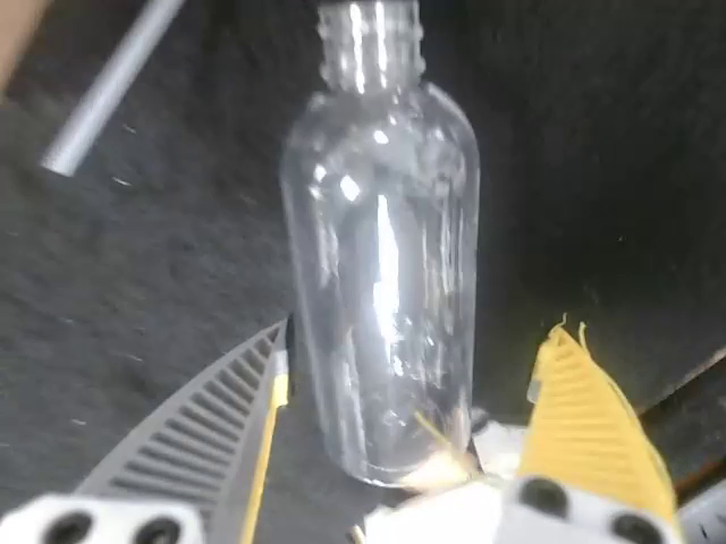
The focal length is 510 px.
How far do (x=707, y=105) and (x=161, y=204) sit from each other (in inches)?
5.84

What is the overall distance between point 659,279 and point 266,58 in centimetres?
13.0

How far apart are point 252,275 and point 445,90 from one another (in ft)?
0.246

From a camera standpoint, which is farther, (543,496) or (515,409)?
(515,409)

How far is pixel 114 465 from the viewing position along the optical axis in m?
0.083

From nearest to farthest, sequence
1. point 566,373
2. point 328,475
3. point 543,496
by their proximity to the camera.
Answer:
point 543,496 < point 566,373 < point 328,475

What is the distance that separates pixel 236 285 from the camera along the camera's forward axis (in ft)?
0.508

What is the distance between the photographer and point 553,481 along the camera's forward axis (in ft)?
0.263

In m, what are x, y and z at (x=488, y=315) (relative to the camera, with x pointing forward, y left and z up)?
(0.161, -0.043, -0.015)

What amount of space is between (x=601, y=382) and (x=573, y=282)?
0.177ft

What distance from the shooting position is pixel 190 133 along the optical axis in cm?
13.6

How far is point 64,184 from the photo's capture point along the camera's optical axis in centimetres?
14.2

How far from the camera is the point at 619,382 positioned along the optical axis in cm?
17.2

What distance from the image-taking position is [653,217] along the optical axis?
14.7 cm

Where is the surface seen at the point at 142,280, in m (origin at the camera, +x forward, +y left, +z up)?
(0.155, 0.062, -0.004)

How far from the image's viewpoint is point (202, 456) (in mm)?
91

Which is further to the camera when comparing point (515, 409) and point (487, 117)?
point (515, 409)
